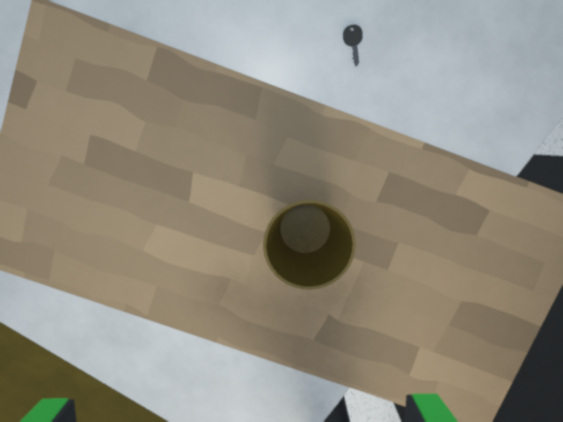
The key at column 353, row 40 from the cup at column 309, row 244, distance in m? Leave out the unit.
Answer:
0.223
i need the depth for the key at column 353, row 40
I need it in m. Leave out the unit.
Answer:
0.412
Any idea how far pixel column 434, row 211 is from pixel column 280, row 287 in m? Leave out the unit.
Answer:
0.195
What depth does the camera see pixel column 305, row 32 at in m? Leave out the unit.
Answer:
0.414
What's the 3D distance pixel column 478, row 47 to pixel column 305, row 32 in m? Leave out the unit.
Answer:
0.182
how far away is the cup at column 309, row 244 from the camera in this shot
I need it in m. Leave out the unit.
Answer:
0.449
